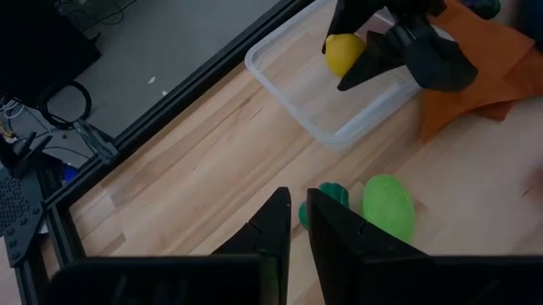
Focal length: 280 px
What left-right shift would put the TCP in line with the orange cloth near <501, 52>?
21.4 centimetres right
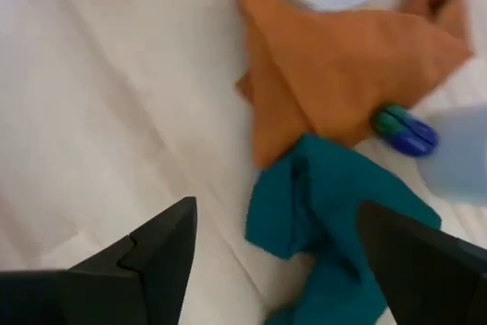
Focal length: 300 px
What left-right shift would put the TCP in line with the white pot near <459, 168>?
16.6 centimetres right
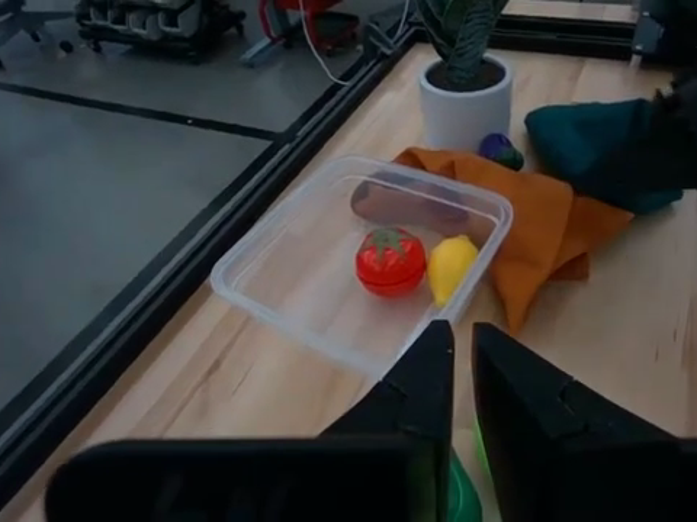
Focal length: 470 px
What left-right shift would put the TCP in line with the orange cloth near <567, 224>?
10.2 centimetres right
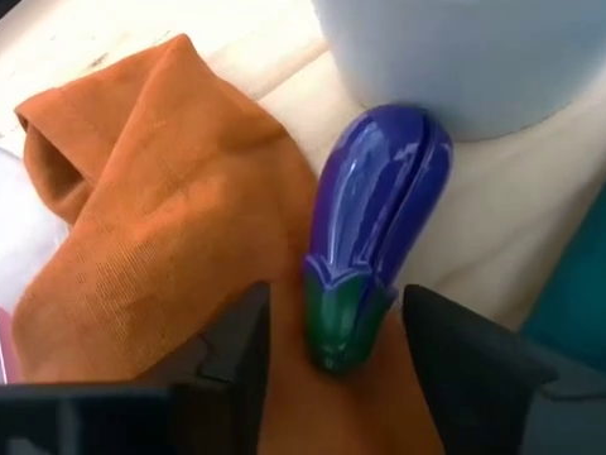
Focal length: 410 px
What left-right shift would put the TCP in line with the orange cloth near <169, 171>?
4.5 centimetres left
